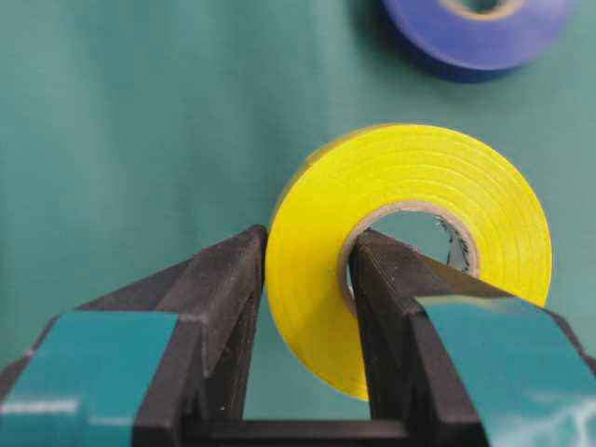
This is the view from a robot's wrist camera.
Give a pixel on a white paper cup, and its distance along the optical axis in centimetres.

I can't see the white paper cup here.

